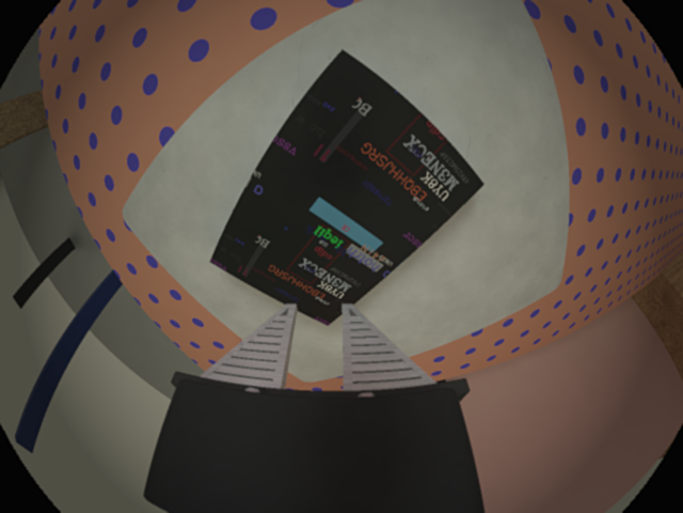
Comparing point x=488, y=402 and point x=238, y=83, the smaller distance from the camera belongs to point x=238, y=83.
Looking through the camera, the book seen at x=343, y=195 is about sixteen centimetres away.
Point x=499, y=228 and the book seen at x=343, y=195 sit about fifteen centimetres from each other.
In this image, the depth of point x=585, y=293 is roughly twenty-four centimetres.
Point x=170, y=172 lies at a distance from point x=123, y=196 of about eight centimetres.
For point x=510, y=319 versus point x=170, y=172, closer to the camera is point x=170, y=172.
The picture puts point x=123, y=196 at a depth of sixteen centimetres.
Looking through the camera, point x=499, y=228 is about eighteen centimetres away.
